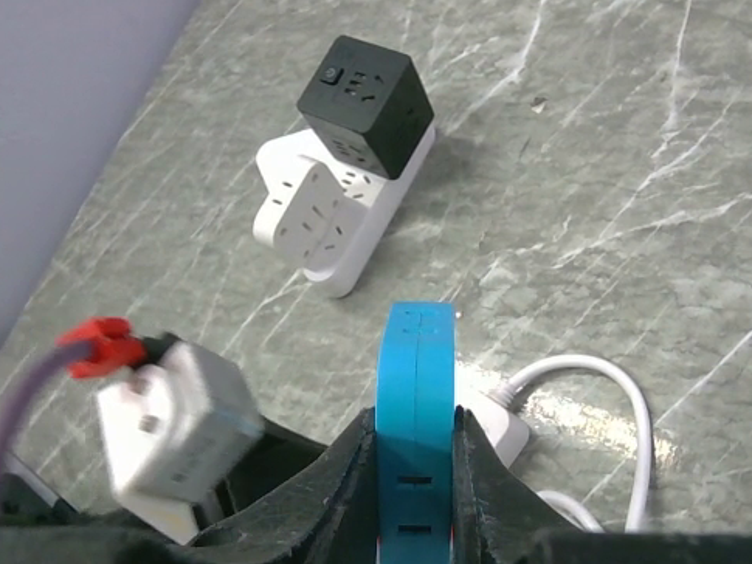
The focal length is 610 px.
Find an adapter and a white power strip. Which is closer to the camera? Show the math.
Adapter: at (180, 422), depth ≈ 19.3 cm
White power strip: at (324, 214), depth ≈ 41.1 cm
Comparison: 19.3 < 41.1
Answer: adapter
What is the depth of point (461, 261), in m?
0.408
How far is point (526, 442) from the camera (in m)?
0.343
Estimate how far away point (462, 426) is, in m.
0.130
